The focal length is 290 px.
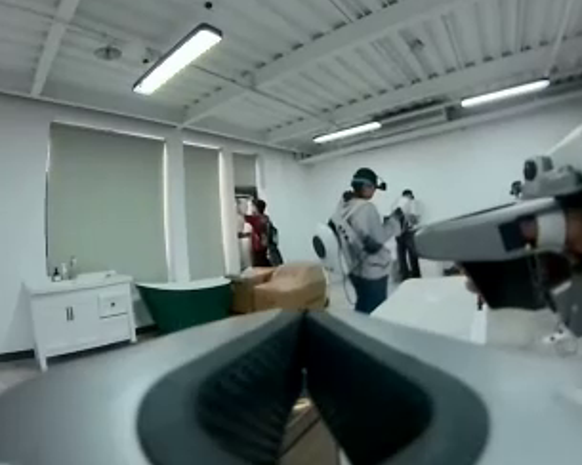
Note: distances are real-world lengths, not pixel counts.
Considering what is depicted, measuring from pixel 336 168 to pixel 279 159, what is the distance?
1.143 metres

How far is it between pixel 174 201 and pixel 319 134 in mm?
2562

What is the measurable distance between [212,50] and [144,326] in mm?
3290

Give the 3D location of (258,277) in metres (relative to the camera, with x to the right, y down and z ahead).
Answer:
(-0.441, 0.620, 3.999)

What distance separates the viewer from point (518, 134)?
3694 mm

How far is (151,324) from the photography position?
3482 mm

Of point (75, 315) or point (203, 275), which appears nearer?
point (75, 315)

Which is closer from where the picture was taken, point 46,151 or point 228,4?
point 228,4

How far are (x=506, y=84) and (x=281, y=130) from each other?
370.6 cm

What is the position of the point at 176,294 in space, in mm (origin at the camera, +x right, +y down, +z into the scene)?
(-1262, 719, 3151)

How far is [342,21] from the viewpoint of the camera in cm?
200.8

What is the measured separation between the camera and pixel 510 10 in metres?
1.720

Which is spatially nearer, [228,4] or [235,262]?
[228,4]

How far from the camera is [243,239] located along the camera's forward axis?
15.867 feet

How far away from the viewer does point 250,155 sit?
16.331 ft

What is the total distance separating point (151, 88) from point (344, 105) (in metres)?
2.784

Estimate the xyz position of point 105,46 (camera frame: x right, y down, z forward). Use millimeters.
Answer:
(-1348, -1252, 1556)

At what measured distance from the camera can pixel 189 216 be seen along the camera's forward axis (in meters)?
4.155

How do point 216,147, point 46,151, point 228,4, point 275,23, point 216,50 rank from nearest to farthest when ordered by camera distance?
point 228,4
point 275,23
point 216,50
point 46,151
point 216,147

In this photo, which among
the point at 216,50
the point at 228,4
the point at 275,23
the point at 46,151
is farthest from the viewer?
the point at 46,151

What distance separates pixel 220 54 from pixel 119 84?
1.310 m

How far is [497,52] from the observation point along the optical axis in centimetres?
249.5

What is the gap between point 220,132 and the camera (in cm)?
418.4
